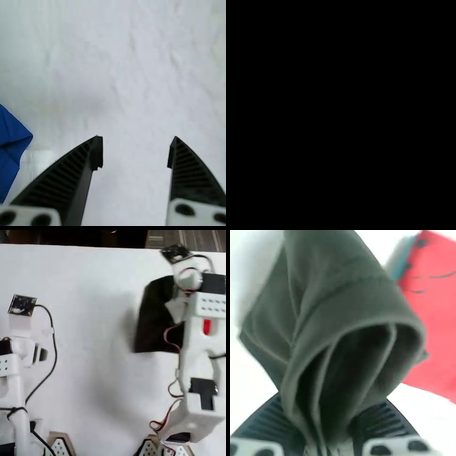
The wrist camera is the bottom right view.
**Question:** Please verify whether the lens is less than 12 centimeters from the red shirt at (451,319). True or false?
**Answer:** false

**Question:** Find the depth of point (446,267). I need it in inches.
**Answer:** It's about 8.3 inches away.

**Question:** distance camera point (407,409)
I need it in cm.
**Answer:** It's roughly 27.7 centimeters from the lens.

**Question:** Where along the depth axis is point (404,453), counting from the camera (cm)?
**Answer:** Estimated at 7.2 centimeters.

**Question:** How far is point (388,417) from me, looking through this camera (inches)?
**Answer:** Depth: 3.7 inches.

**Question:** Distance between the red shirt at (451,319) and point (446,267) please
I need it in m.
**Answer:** Roughly 0.048 meters.

